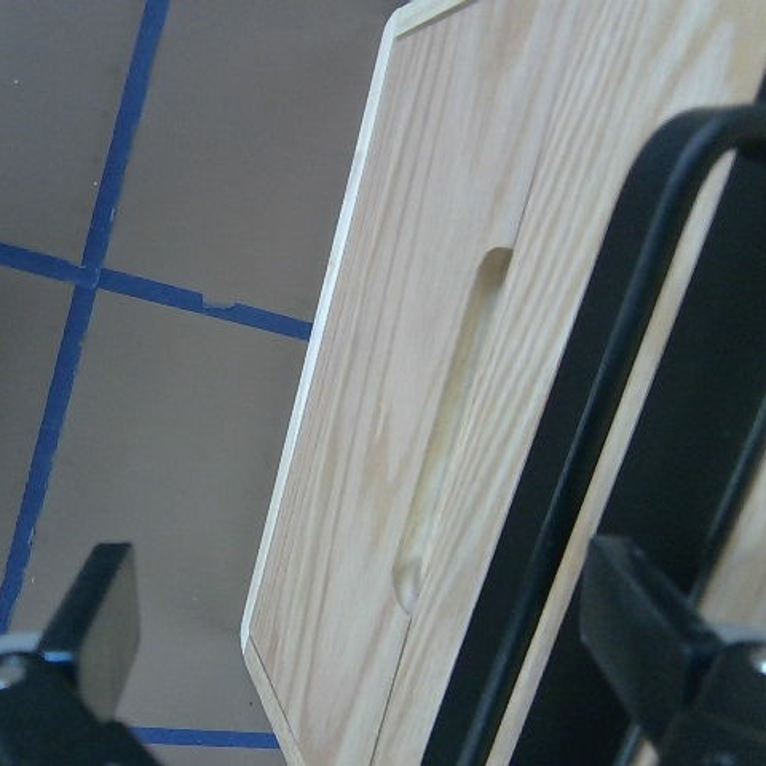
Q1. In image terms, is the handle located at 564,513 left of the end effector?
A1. No

